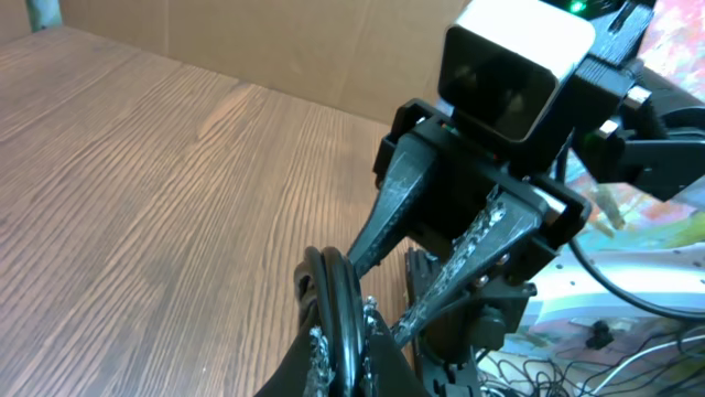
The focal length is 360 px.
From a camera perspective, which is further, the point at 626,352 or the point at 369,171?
the point at 626,352

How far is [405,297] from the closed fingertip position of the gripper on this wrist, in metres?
0.412

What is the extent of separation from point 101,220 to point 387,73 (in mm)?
587

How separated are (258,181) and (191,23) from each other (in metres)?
0.407

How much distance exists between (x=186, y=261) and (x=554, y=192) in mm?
400

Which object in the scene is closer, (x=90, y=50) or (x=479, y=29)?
(x=479, y=29)

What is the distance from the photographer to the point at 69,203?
1.424ft

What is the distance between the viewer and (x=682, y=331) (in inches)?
41.42

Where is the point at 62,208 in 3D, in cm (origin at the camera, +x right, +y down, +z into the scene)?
(-35.0, 1.2, 42.6)

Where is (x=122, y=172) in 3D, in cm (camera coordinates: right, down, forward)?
(-32.2, -3.7, 49.5)

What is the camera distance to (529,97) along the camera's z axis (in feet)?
0.393

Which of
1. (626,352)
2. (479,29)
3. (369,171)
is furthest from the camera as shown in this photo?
(626,352)

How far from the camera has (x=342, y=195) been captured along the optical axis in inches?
23.93

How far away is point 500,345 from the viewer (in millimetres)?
331

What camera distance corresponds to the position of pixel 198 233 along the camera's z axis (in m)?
0.462

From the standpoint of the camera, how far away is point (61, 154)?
19.08 inches

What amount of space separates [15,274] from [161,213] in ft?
0.496

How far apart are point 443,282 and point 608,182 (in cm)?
15.3

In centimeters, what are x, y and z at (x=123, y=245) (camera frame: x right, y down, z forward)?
(-26.9, 5.4, 41.6)

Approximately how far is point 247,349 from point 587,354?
4.794 ft

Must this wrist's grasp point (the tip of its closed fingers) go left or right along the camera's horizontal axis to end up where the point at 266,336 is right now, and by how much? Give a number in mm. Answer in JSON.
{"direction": "left", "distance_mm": 95}

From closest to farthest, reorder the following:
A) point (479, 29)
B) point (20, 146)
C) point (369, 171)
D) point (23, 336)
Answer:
point (479, 29)
point (23, 336)
point (20, 146)
point (369, 171)

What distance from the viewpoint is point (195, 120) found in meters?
0.635

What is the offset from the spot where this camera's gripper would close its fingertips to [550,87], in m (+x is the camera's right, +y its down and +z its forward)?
(0.063, -0.069, 0.016)

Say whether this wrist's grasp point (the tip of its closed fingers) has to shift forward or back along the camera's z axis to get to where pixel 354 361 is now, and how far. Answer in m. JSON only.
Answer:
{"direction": "back", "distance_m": 0.020}

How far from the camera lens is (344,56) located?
29.64 inches

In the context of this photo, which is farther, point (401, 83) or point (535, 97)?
point (401, 83)
